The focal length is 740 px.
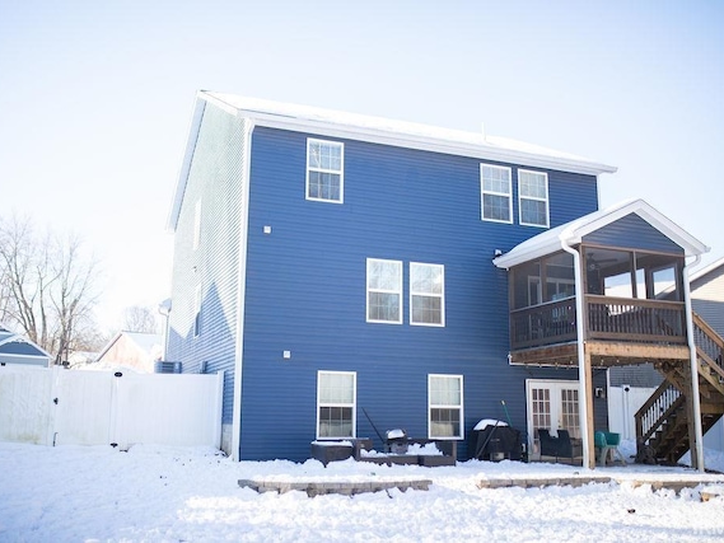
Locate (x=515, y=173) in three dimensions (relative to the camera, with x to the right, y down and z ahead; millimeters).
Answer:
(3940, -2510, 18973)

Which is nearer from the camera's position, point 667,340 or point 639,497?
point 639,497

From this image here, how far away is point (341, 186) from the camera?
17.0 m

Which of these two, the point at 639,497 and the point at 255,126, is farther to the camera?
the point at 255,126

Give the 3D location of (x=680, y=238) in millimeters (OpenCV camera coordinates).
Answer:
(7113, -741, 16645)

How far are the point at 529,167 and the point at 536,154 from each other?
39 cm

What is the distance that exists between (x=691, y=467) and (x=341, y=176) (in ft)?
33.4

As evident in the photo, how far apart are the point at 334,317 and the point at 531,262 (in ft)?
15.9

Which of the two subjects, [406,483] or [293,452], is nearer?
[406,483]

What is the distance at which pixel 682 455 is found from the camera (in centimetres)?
1939

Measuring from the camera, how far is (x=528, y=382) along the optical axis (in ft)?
59.0

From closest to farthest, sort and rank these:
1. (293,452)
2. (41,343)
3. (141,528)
(141,528) → (293,452) → (41,343)

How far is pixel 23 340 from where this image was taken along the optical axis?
31652 mm

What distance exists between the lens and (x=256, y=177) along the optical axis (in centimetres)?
1622

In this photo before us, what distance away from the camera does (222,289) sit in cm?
1755

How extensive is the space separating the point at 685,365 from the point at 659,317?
49.9 inches

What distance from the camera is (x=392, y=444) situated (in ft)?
50.9

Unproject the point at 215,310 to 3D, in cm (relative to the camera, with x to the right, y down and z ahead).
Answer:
(-362, 97, 1815)

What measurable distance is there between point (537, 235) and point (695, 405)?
525 cm

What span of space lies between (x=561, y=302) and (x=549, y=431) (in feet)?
12.3

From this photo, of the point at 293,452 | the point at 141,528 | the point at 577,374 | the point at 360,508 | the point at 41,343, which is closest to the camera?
the point at 141,528

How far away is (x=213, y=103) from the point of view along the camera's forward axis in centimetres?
1989

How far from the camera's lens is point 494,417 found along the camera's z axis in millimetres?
17551
